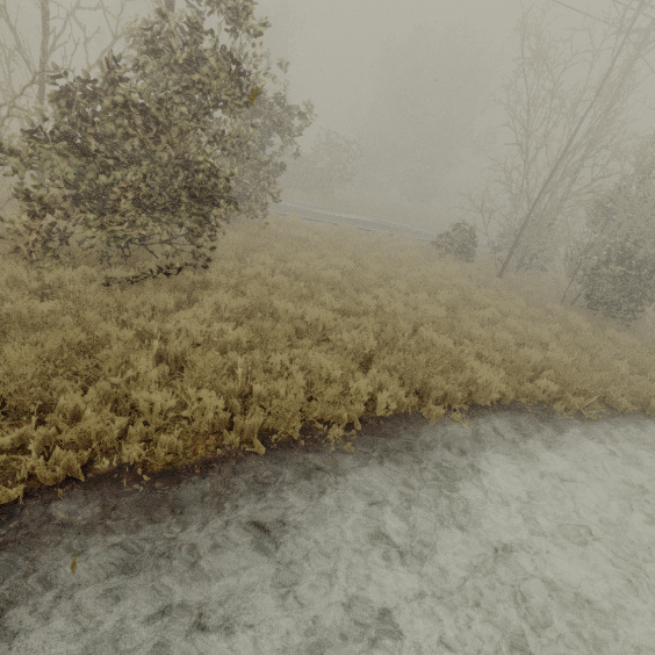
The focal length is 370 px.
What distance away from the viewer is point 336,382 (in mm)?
6066

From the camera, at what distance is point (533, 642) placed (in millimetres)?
3510

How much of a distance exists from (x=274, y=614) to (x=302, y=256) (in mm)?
9798

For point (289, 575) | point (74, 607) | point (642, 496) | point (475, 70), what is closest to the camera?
point (74, 607)

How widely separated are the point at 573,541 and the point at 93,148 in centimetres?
894

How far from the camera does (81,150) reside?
5.91 metres

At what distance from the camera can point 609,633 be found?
3762 millimetres

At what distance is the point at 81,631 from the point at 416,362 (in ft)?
16.8

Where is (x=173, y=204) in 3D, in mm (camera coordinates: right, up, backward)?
(-2987, 2398, -7271)

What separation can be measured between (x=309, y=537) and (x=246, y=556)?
25.4 inches

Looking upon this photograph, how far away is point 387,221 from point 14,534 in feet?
87.2

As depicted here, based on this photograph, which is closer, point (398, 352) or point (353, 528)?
point (353, 528)

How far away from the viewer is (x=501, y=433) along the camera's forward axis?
20.2 ft

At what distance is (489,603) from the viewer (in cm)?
374

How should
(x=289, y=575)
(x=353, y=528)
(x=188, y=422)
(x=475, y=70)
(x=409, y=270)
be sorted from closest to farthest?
(x=289, y=575)
(x=353, y=528)
(x=188, y=422)
(x=409, y=270)
(x=475, y=70)

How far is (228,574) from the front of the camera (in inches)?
132

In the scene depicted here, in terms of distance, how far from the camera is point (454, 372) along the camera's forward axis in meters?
7.08

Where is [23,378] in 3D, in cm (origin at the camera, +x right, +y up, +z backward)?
(-336, -55, -425)

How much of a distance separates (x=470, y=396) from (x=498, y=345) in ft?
6.52

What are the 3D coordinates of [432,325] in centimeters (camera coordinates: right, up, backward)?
(252, 5, -878)

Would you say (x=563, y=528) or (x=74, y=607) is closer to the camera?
(x=74, y=607)

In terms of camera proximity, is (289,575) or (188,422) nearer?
(289,575)
